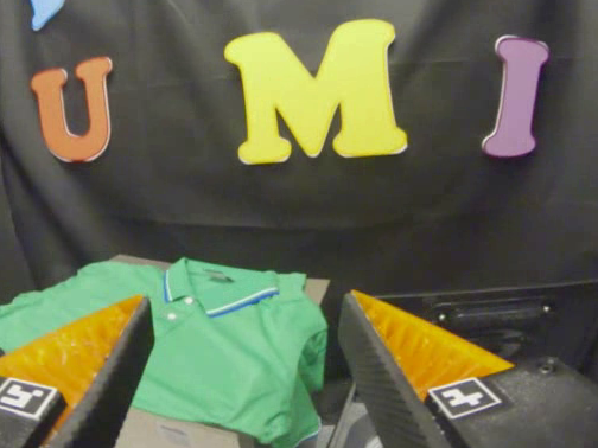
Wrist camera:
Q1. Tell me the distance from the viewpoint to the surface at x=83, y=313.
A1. 416 mm

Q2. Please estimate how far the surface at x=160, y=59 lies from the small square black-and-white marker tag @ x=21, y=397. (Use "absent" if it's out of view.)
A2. 857 mm

